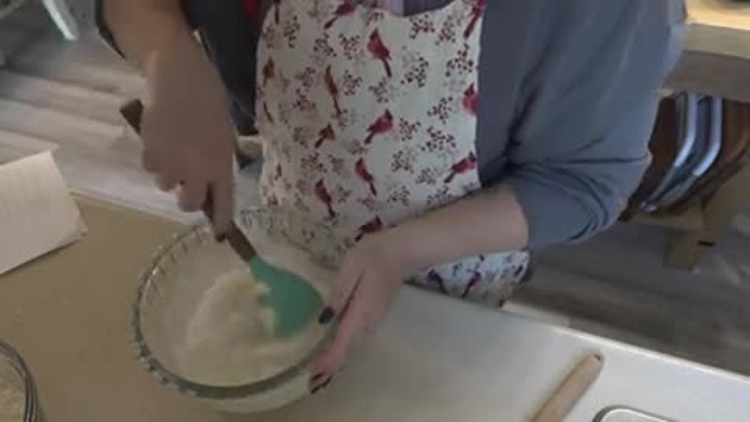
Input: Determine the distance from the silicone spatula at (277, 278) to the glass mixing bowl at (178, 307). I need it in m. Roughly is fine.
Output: 0.1 m
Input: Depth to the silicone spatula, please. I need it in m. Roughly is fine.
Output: 1.2 m
